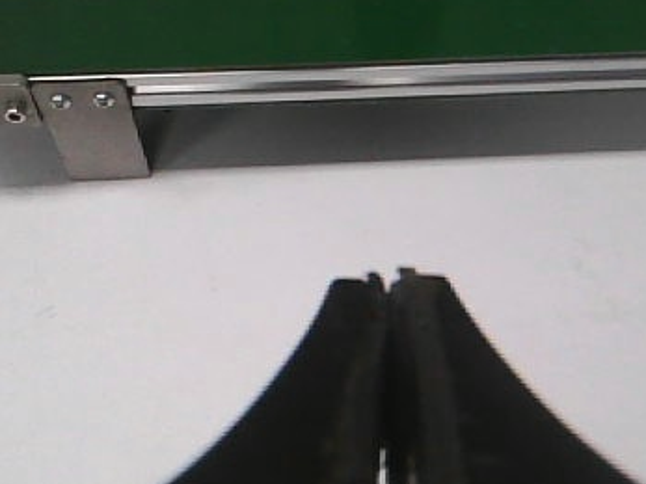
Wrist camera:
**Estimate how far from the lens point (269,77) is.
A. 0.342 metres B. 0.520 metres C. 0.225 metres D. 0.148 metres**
A.

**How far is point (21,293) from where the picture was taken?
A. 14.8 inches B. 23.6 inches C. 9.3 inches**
A.

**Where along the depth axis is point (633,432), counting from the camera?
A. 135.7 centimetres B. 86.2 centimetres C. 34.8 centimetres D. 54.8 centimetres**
C.

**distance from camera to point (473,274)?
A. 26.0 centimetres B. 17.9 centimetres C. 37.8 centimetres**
C.

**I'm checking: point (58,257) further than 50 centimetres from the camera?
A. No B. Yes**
A.

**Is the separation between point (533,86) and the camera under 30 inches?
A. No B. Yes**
B.

